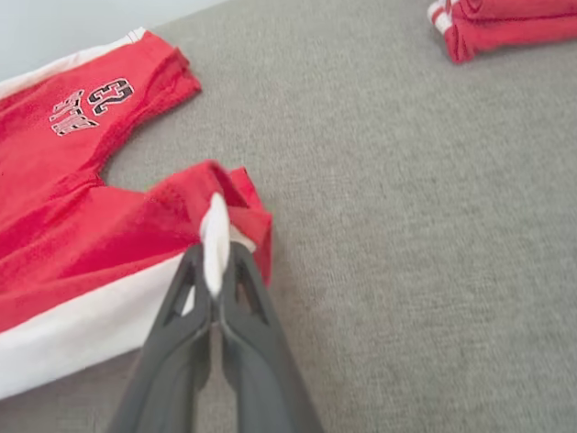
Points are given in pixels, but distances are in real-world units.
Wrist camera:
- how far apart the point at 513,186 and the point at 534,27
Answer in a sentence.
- The point at 534,27 lies at a distance from the point at 513,186 of about 0.095 meters.
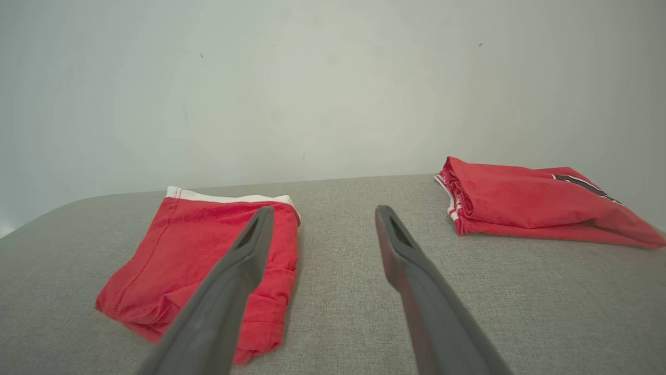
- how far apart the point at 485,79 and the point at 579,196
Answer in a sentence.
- The point at 579,196 lies at a distance from the point at 485,79 of about 0.339 meters.
